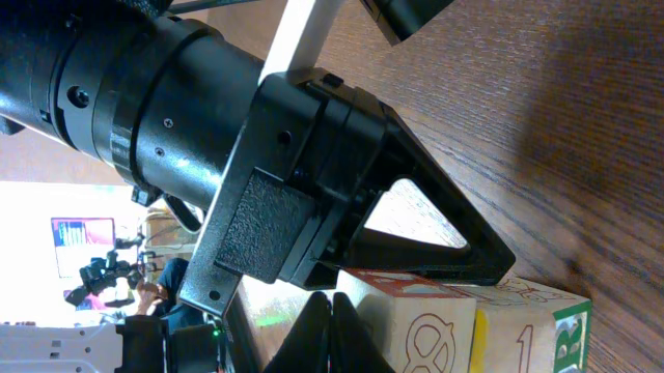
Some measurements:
Could you figure out which of point x=132, y=139 and point x=100, y=248 is farther away? Reply in plain English.
Answer: point x=100, y=248
Please compute the straight-line distance between point x=158, y=213 and point x=33, y=291. Reply in plain English.
Answer: It's about 2.8 ft.
is point x=158, y=213 nearer to camera compared to point x=399, y=130
Answer: Nope
Find how much deeper point x=33, y=291 is than point x=572, y=233 in this image. Reply in plain English.
Answer: About 6.3 ft.
Depth to point x=127, y=206, please. Reply in plain English.
Answer: Close to 7.3 ft.
For the log: distance between point x=572, y=233 and point x=132, y=139? Reply in plain English.
Answer: Best guess: 0.5 ft.
